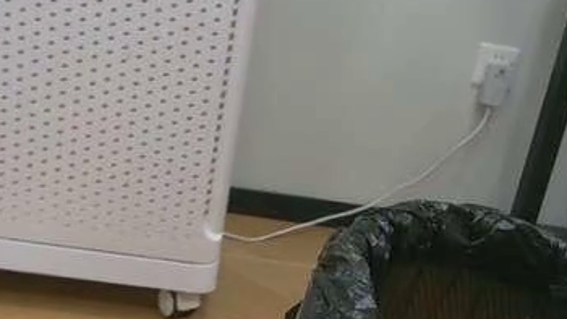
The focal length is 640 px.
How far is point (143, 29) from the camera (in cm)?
74.7
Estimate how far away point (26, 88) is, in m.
0.762
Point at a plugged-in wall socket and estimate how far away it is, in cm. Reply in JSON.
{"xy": [496, 59], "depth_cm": 129.5}
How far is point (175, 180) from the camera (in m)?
0.807
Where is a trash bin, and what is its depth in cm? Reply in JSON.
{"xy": [464, 293], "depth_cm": 27.8}
